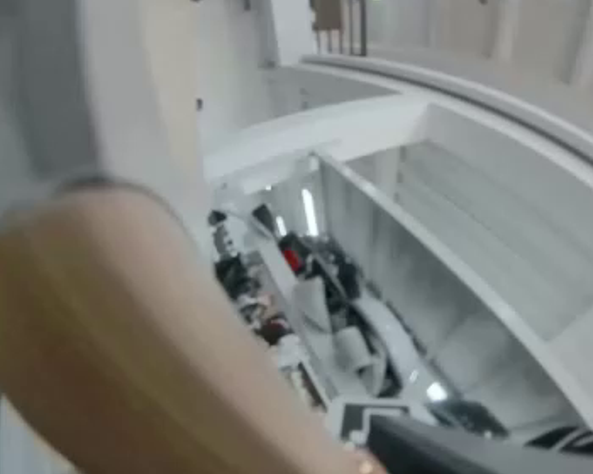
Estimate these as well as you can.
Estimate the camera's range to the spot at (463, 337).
710 mm

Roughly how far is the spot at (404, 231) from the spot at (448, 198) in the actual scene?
1313 mm

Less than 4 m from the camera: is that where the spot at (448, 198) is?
Yes

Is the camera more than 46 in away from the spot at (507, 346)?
No

